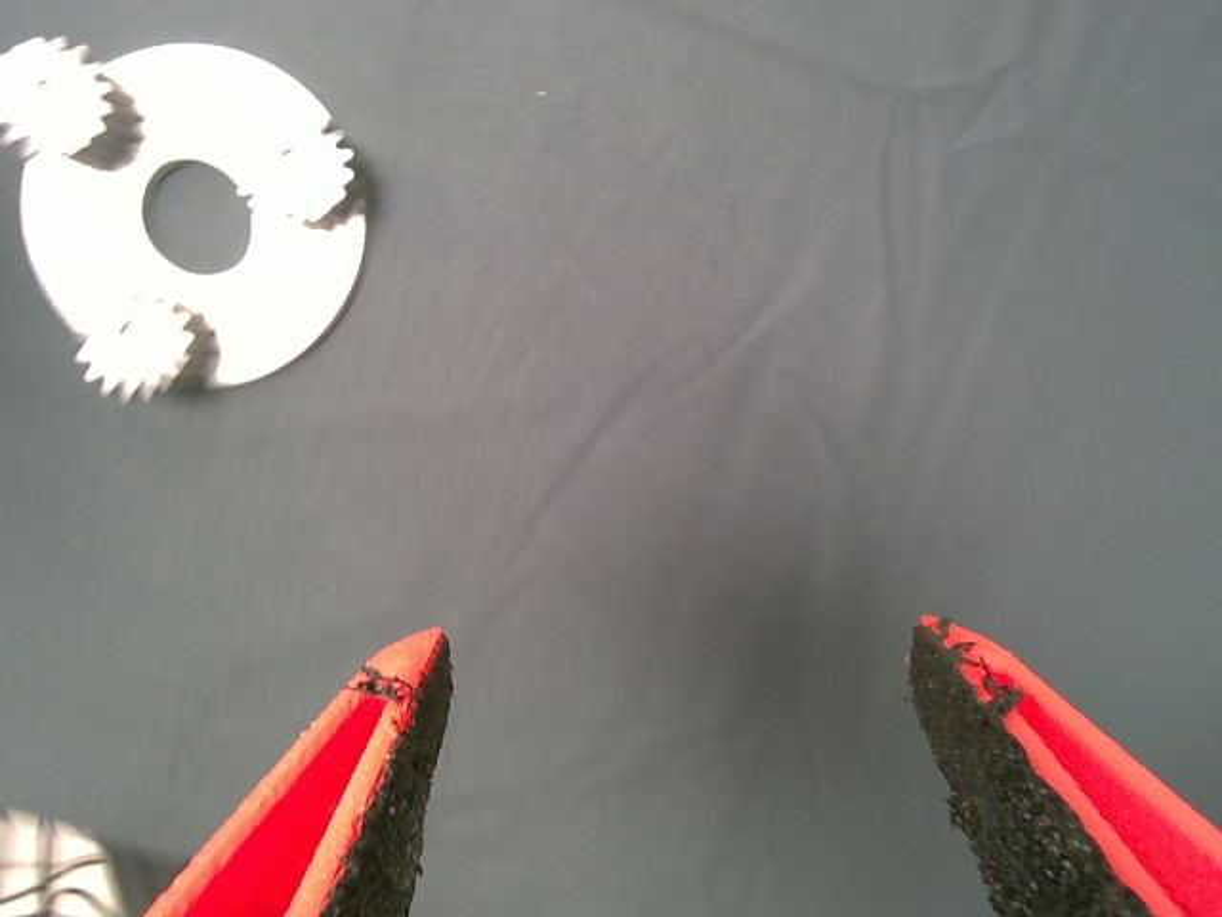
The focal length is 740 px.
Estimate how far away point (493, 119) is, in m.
0.321
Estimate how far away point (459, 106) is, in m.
0.319
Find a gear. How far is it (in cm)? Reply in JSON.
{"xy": [146, 352], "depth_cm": 30.4}
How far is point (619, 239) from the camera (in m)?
0.333
